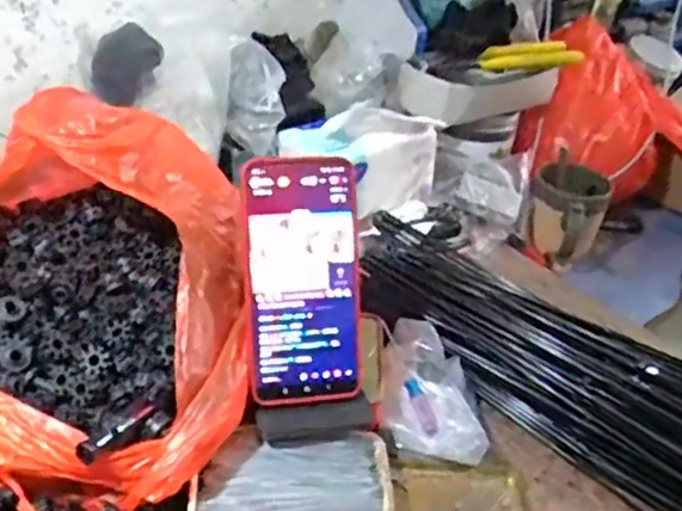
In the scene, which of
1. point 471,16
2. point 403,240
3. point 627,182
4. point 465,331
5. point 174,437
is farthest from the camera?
point 627,182

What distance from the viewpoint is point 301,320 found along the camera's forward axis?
503 millimetres

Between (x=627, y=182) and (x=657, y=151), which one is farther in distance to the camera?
(x=627, y=182)

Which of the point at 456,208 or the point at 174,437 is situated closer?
the point at 174,437

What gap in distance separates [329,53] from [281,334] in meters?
0.421

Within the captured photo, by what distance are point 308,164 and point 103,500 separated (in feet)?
0.821

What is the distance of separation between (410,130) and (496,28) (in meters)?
0.223

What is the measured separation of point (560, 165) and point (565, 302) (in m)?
0.182

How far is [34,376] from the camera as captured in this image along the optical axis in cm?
46.9

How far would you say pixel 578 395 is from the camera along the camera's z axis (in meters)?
0.565

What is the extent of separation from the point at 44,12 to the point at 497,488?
0.579 meters

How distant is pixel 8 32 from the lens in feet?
2.233

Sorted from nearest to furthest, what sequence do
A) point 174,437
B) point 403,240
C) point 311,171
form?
point 174,437 → point 311,171 → point 403,240

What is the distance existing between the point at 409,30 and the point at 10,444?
627 mm

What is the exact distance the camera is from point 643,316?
3.000 feet

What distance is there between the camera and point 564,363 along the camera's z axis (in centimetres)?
58.4

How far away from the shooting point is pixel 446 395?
563mm

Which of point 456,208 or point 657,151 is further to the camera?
point 657,151

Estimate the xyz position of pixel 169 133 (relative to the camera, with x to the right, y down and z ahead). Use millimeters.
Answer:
(-124, -88, 535)

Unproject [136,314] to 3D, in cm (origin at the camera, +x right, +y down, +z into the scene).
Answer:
(-13.9, 4.0, 50.0)

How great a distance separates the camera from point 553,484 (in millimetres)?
554

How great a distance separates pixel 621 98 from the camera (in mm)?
924

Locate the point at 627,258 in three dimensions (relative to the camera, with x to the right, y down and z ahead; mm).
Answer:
(380, 5, 1010)
